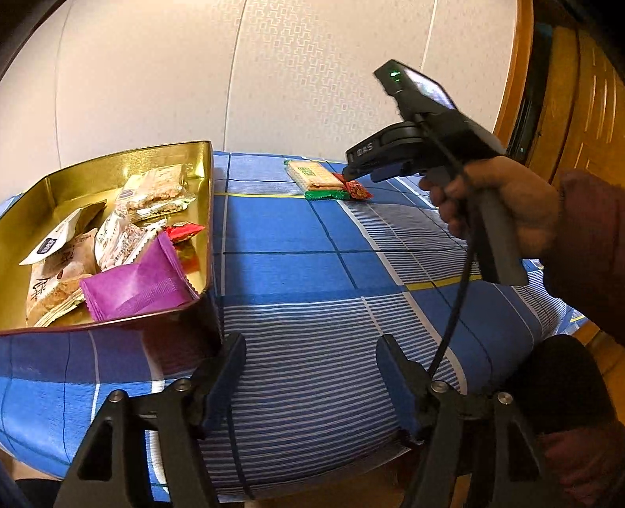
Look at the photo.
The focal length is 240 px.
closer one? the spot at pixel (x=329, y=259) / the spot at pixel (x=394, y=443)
spot at pixel (x=394, y=443)

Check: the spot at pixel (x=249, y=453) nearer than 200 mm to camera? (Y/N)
Y

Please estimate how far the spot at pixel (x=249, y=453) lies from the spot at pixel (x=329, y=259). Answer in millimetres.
148

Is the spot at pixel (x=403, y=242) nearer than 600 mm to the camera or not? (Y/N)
Y

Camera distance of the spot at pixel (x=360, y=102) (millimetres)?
422

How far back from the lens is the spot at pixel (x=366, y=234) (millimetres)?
236

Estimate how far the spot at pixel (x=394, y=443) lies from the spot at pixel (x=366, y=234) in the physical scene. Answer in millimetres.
186

